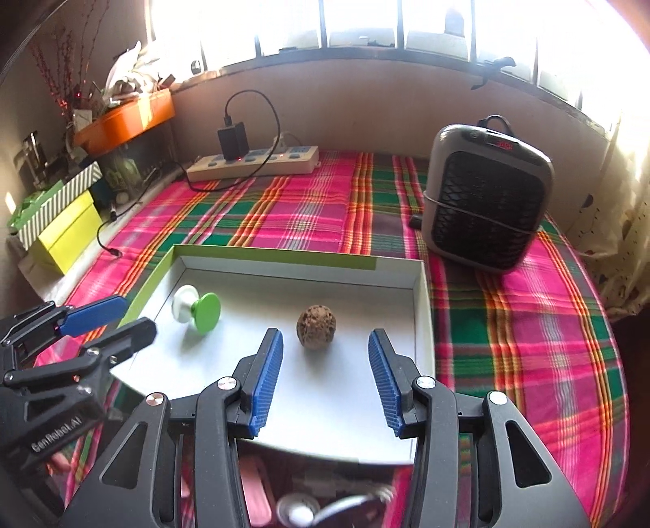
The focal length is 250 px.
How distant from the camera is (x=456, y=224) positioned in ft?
0.652

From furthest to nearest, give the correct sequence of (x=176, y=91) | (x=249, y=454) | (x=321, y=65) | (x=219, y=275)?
(x=176, y=91) → (x=321, y=65) → (x=219, y=275) → (x=249, y=454)

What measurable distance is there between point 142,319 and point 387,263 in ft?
0.585

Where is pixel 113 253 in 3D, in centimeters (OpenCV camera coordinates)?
(-31.1, -2.8, 27.4)

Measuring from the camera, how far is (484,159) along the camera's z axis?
153 mm

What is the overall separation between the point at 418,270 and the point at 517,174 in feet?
0.390

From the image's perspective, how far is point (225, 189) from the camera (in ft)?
1.255

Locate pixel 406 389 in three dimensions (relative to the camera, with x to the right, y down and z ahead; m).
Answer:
(0.027, 0.038, 0.072)

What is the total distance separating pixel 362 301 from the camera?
0.206 m

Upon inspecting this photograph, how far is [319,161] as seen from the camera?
426 mm

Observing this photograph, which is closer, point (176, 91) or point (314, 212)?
point (314, 212)

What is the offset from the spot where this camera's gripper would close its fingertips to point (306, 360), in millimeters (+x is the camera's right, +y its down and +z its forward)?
(-13, 28, 45)

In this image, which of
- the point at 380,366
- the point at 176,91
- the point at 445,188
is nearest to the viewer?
the point at 380,366

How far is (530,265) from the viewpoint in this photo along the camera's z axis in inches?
8.76

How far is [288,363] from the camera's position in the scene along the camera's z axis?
173 mm

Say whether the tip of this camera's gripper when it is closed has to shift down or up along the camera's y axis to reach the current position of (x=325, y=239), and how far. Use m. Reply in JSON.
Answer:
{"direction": "up", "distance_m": 0.071}

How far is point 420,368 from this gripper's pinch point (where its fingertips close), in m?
0.073

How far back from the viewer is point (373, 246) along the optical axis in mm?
256

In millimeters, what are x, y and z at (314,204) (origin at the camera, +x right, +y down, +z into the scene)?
(-11, -89, 320)

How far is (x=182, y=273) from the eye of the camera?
0.795ft

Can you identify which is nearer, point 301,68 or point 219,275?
point 219,275

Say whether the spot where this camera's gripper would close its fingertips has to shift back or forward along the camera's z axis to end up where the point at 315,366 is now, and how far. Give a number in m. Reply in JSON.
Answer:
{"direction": "forward", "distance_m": 0.041}

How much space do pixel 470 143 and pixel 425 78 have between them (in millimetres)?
301

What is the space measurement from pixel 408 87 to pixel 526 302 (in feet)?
1.306

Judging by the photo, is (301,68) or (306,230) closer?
(306,230)

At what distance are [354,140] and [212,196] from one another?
289 millimetres

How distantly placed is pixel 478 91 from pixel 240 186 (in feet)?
1.531
